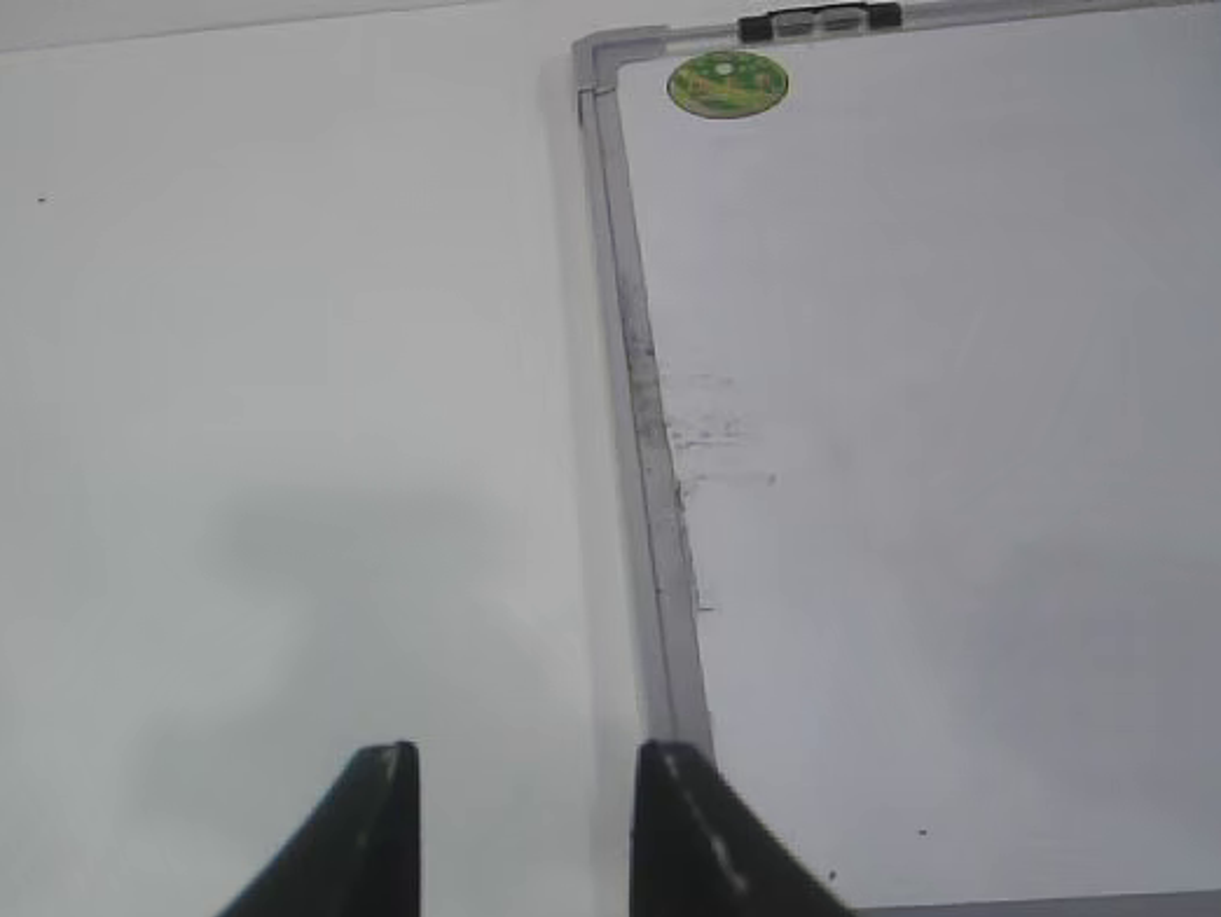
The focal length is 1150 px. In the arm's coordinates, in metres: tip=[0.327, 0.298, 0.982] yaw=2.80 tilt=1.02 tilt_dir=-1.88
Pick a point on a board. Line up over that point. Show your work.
Board: at (969, 466)
Where the gripper would land: below the image
Error right in the image ≈ 0.145 m
Error up in the image ≈ 0.209 m
Image right, in the arm's axes = (cos(yaw), sin(yaw)) = (cos(2.80), sin(2.80)) = (-0.942, 0.335)
Image up, in the arm's axes = (-sin(yaw), cos(yaw)) = (-0.335, -0.942)
Move = error right · image right + error up · image up = 0.145 · (-0.942, 0.335) + 0.209 · (-0.335, -0.942) = (-0.207, -0.148) m
Goal = tip + move = (0.327, 0.298) + (-0.207, -0.148) = (0.120, 0.150) m
Length of the move = √((-0.207)² + (-0.148)²) = 0.254 m
Lined up before the move (within 0.02 m)? 0.254 ≥ 0.02, so no
